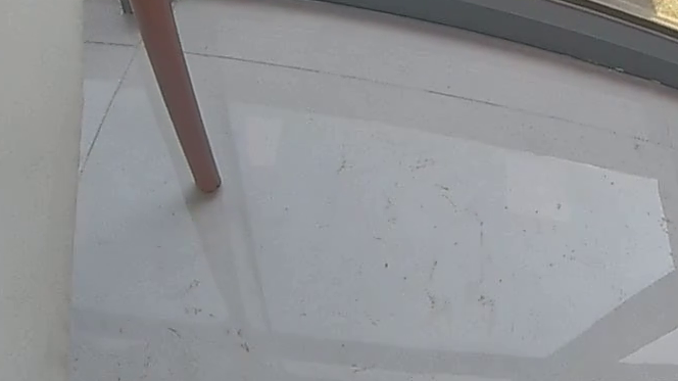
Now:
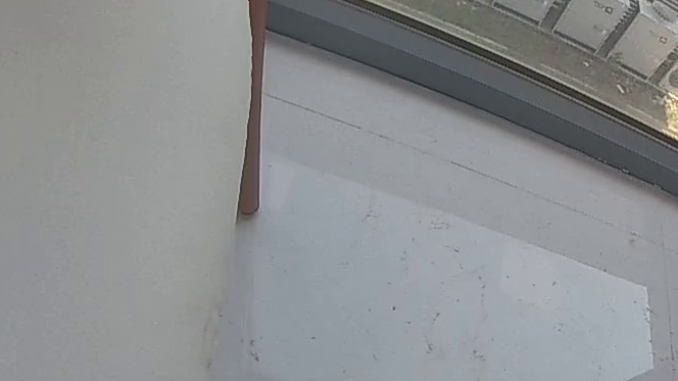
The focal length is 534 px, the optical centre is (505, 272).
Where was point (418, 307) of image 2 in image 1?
[412, 260]
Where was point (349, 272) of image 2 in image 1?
[331, 234]
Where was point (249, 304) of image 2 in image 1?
[229, 292]
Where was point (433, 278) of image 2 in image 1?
[424, 224]
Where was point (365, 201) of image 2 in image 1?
[336, 153]
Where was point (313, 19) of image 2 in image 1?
out of view
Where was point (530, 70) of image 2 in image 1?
out of view
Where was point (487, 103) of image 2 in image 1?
[455, 20]
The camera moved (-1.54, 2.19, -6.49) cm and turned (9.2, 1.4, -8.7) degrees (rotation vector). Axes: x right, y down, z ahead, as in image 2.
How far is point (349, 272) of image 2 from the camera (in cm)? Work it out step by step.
In image 1: (331, 234)
Lens distortion: small
With the camera's turn undone = (331, 234) rotated by (-9.2, -1.4, 8.7) degrees = (318, 293)
Disparity in x = 318 − 349 = -31 px
Pixels from centre = 318 − 505 = -187 px
Depth = (focal length × move right − pixels from centre × move ahead) / disparity = (534 × (-1.54) − (-187) × (-6.49)) / (-31) = (-822.36 − 1213.63) / (-31) = -2035.99 / (-31) = 65.7 cm
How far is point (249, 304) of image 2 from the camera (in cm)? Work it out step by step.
In image 1: (229, 292)
Lens distortion: too large to triangulate
Depth ≈ 57.2 cm
